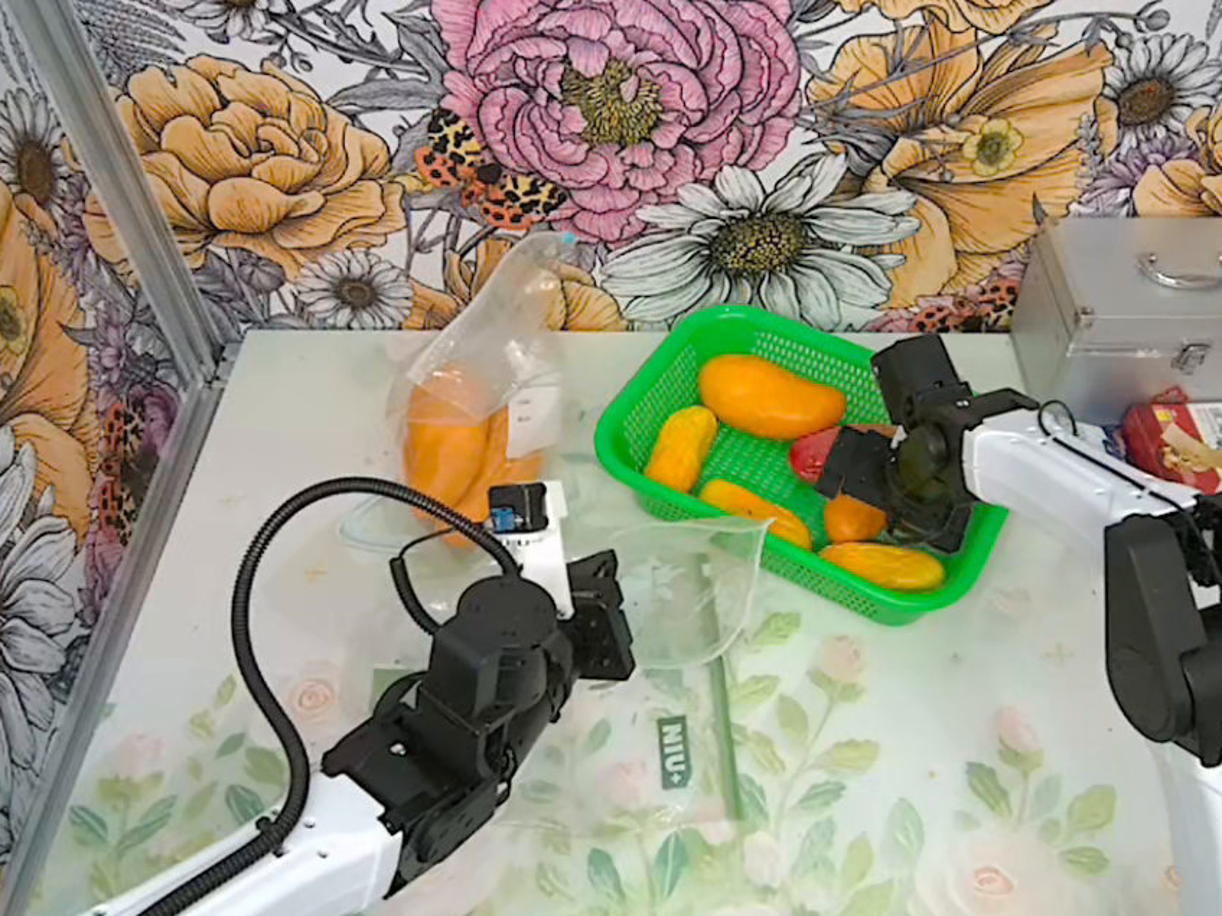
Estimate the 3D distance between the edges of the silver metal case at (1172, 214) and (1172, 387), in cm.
19.0
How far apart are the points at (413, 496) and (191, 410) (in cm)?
71.4
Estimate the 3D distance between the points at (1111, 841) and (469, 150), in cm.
85.1
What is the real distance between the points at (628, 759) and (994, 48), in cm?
71.5
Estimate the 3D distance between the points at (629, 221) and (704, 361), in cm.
16.6
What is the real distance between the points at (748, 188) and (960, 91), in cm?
22.4
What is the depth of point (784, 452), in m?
1.134
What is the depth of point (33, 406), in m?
0.955
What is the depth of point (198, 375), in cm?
126.6
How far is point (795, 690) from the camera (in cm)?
97.4
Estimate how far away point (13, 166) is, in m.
0.932
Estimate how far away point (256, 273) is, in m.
1.201
